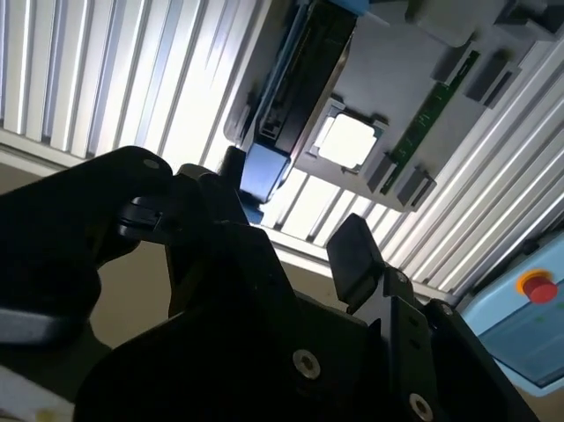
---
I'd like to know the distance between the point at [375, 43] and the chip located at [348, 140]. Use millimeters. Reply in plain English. About 79 mm, straight-line.
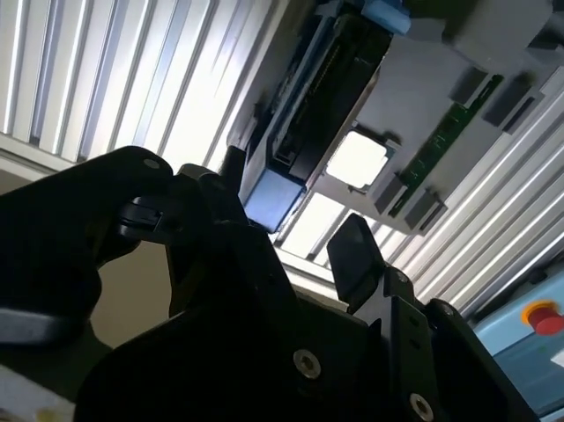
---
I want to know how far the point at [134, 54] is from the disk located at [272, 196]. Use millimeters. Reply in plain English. Roughly 187 mm.
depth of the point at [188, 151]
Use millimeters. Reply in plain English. 299 mm, roughly.
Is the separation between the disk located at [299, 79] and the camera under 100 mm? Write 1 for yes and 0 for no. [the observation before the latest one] 0
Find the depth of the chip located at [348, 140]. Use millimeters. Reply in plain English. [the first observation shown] The camera is 301 mm from the chip located at [348, 140].
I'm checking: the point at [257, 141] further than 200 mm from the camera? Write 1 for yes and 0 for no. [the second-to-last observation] 0
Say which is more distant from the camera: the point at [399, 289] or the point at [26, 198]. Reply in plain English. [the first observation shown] I'd go with the point at [399, 289].
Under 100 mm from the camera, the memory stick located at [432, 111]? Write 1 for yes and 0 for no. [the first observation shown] 0
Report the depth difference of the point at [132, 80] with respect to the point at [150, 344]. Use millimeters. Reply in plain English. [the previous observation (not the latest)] The point at [132, 80] is farther by 227 mm.
